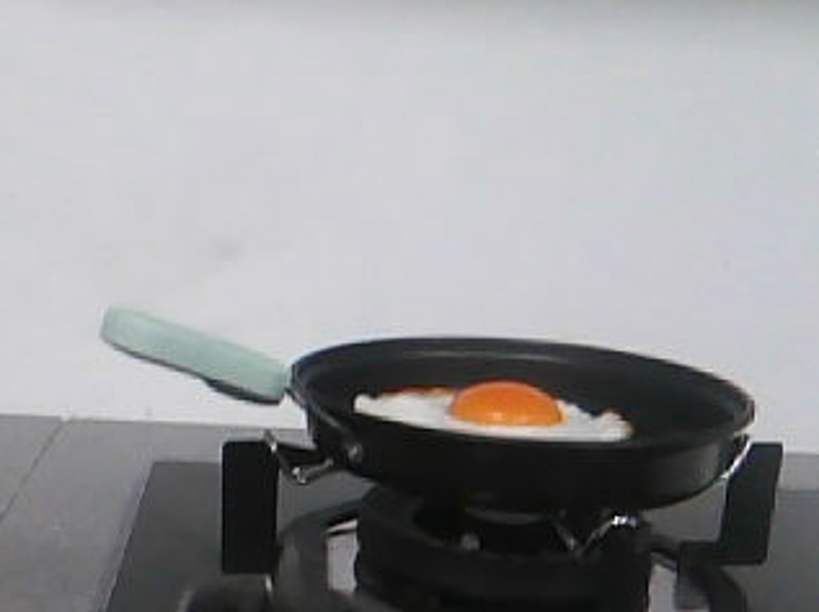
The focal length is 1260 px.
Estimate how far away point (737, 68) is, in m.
0.710
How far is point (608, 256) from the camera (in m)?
0.736
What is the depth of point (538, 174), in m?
0.723
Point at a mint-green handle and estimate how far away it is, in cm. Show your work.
Position in the image: (231, 367)
Edge pixels: (105, 322), (284, 387)
Size in pixels = √((284 - 105)² + (387 - 322)²) = 190 px
Real size ≈ 6.2 cm
Distance = focal length × real size / size in pixels = 1260 × 6.2 / 190 = 41.1 cm
